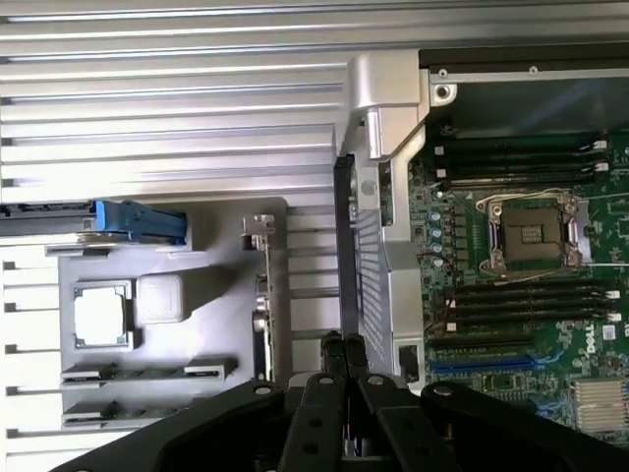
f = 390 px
| range to point <239, 332> | 36 cm |
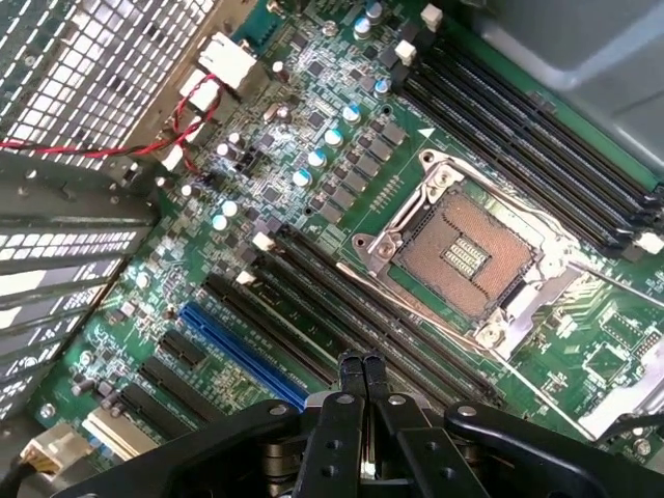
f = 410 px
| range to point <362, 234> | 22 cm |
